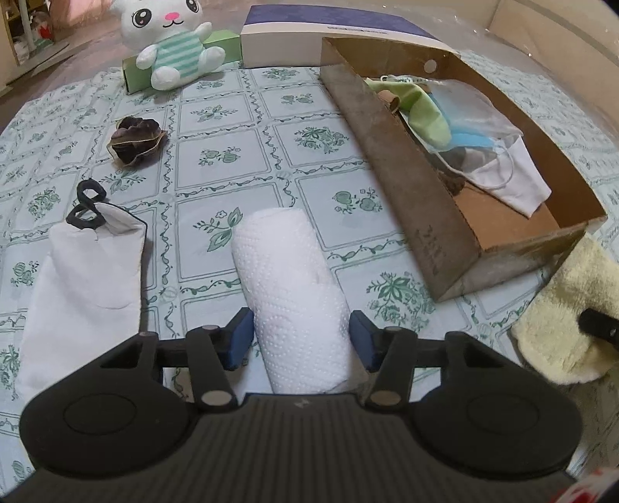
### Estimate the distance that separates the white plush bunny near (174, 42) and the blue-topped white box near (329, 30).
It comes to 22 cm.

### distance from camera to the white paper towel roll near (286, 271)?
The camera is 15 cm from the white paper towel roll near (286, 271).

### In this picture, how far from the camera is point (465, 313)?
Approximately 18 cm.

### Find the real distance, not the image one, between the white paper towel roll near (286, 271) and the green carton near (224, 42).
Approximately 40 cm.

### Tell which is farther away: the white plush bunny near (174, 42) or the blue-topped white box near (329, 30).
The blue-topped white box is further.

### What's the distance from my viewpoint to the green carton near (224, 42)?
I'd estimate 35 cm.

